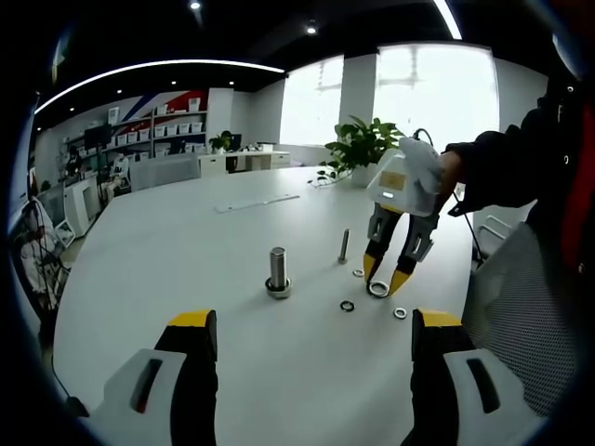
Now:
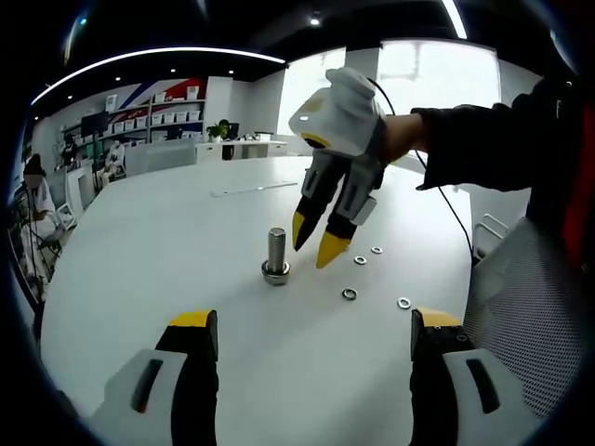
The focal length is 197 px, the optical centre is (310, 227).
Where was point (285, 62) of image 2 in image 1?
[285, 72]
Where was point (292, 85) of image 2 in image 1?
[292, 94]
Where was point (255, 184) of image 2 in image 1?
[259, 198]
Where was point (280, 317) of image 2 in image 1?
[282, 329]
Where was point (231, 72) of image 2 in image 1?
[231, 83]
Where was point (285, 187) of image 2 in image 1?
[288, 200]
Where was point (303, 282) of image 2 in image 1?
[304, 296]
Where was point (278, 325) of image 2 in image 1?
[280, 336]
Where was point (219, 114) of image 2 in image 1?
[222, 125]
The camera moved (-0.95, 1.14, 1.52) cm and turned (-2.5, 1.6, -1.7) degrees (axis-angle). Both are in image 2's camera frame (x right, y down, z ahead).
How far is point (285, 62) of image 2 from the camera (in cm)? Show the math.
Match in image 1: (285, 72)
Lens distortion: too large to triangulate
Depth ≈ 362.3 cm
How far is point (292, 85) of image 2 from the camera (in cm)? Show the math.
Match in image 1: (292, 94)
Lens distortion: too large to triangulate
Depth ≈ 367.5 cm
